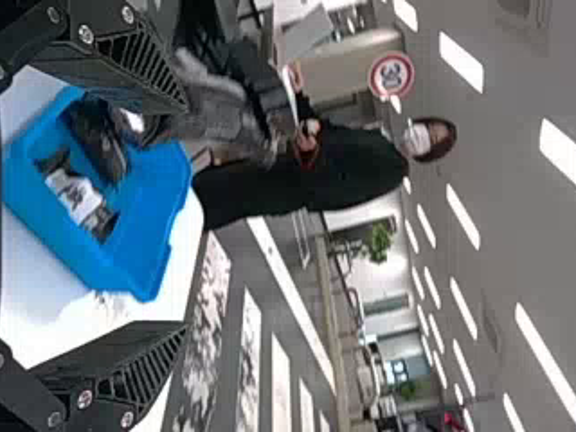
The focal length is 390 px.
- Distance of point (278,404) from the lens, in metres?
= 3.53
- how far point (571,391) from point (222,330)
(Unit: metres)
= 3.52
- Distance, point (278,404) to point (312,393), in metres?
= 1.57
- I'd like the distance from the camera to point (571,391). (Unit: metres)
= 3.62
